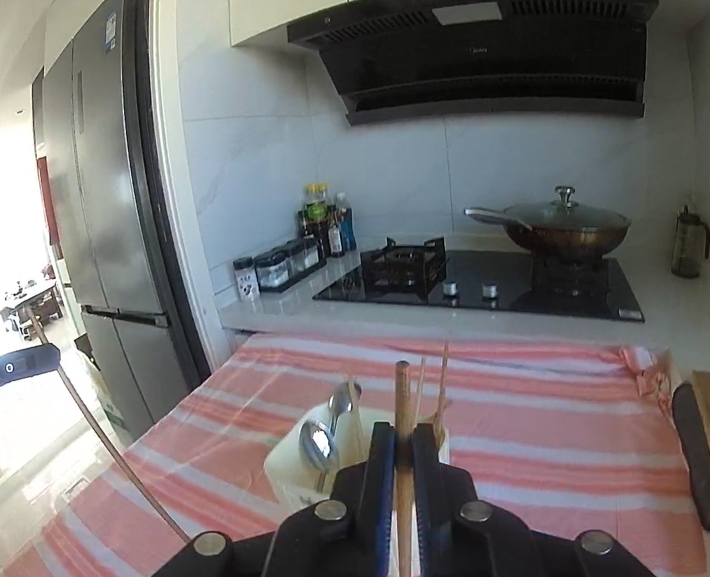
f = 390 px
Compare the depth of the cream utensil holder at (296, 465) and the point at (176, 155). Which is farther?
the point at (176, 155)

Find the depth of the point at (432, 133). Roughly is fine.
115 centimeters

Is the camera more than 100 centimeters away from the point at (609, 303)?
nope

How much farther than the point at (292, 13) is the point at (228, 119) from the camera? Roughly is fine.
15 centimeters

Length of the straight line joining the cream utensil holder at (296, 465) and the point at (176, 155)? Roughly is fine.
78 centimeters

please estimate depth for the point at (651, 273)
Roughly is fine.
82 centimeters

